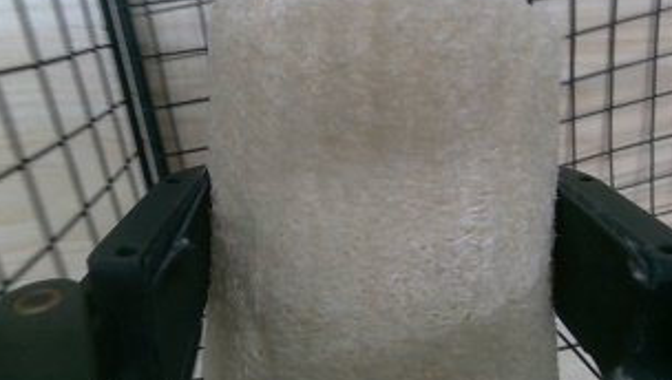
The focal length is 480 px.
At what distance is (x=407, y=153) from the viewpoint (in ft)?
0.232

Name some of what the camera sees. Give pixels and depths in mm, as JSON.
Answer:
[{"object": "loofah sponge", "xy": [383, 210], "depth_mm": 71}]

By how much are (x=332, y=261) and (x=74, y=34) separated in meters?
0.096

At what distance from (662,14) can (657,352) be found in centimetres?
11.2

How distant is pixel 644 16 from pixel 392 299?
124mm

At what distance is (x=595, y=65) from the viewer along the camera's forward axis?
0.141 meters

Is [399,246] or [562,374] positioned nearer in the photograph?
[399,246]

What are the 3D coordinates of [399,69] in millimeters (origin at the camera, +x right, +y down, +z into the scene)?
(9, -17, 67)

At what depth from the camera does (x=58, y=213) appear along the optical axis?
13.5 cm

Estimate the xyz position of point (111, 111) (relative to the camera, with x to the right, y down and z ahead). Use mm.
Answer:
(-60, -21, 126)

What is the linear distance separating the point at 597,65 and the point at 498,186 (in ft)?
0.304

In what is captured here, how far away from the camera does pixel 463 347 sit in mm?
75

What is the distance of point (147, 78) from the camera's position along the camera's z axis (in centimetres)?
12.4

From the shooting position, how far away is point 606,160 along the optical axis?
152 millimetres

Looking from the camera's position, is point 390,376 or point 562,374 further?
point 562,374

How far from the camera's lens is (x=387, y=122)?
0.069 m

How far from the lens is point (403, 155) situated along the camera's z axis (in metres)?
0.071
